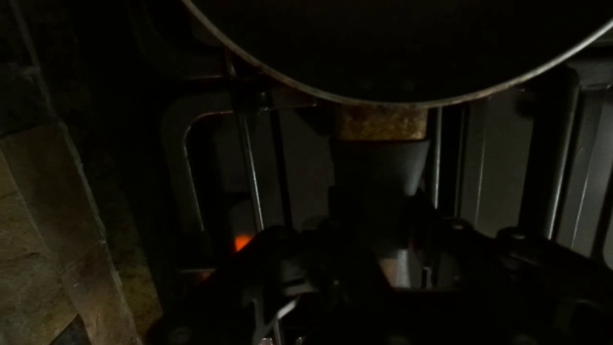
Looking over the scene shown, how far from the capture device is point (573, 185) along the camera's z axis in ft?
0.74

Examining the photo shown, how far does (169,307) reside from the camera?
30.8 cm

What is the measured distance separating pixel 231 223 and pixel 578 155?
0.23 meters

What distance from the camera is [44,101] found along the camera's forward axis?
0.24 metres

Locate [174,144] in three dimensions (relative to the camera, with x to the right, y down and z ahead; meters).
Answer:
(-0.085, -0.019, 0.221)

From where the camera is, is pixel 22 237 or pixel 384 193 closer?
pixel 384 193

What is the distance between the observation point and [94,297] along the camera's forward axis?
27.3 centimetres

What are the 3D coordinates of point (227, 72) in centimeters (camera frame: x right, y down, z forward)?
(-4.7, -5.8, 20.0)

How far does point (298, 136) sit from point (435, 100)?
0.10m

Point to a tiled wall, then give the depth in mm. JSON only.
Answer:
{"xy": [42, 215], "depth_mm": 232}

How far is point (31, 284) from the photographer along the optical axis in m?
0.22

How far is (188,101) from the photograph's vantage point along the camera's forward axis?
0.690ft

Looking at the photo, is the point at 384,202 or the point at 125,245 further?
the point at 125,245

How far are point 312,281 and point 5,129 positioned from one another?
0.698 feet

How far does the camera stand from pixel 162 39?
20.4cm

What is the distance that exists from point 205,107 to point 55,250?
14.8 centimetres

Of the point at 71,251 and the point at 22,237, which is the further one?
the point at 71,251

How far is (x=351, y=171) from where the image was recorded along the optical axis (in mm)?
155
